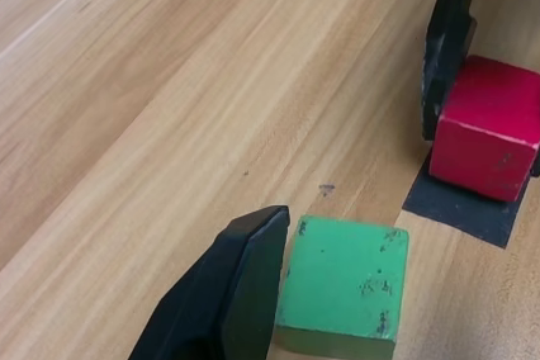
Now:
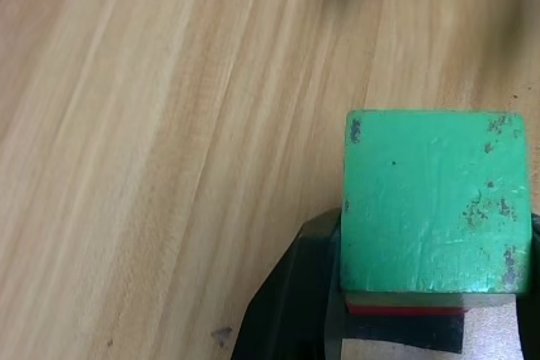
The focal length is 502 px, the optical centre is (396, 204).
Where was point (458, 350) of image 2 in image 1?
[503, 245]
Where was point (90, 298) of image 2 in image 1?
[238, 144]
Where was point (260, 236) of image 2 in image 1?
[370, 135]
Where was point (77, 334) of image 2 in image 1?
[223, 164]
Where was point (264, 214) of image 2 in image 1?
[376, 122]
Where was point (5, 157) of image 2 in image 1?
[204, 46]
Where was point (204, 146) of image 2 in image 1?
[343, 70]
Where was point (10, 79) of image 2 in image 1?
[221, 2]
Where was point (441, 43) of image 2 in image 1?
[535, 46]
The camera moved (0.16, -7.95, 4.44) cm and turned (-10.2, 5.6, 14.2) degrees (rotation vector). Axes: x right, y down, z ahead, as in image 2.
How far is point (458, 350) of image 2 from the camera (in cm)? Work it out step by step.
In image 1: (503, 245)
Lens distortion: small
Without the rotation = (503, 245) rotated by (10.2, -5.6, -14.2) degrees = (449, 135)
Parallax in y = 135 - 350 = -215 px
Pixels from centre = 135 - 204 = -69 px
Depth = (focal length * move down - pixels from centre * move ahead) / parallax = (502 * (-7.95) - (-69) * 4.44) / (-215) = (-3990.9 - (-306.36)) / (-215) = -3684.54 / (-215) = 17.1 cm
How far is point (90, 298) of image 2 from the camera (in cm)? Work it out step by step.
In image 1: (238, 144)
Lens distortion: small
Without the rotation = (238, 144) rotated by (10.2, -5.6, -14.2) degrees = (154, 98)
Parallax in y = 98 - 298 = -200 px
Pixels from centre = 98 - 204 = -106 px
Depth = (focal length * move down - pixels from centre * move ahead) / parallax = (502 * (-7.95) - (-106) * 4.44) / (-200) = (-3990.9 - (-470.64)) / (-200) = -3520.26 / (-200) = 17.6 cm
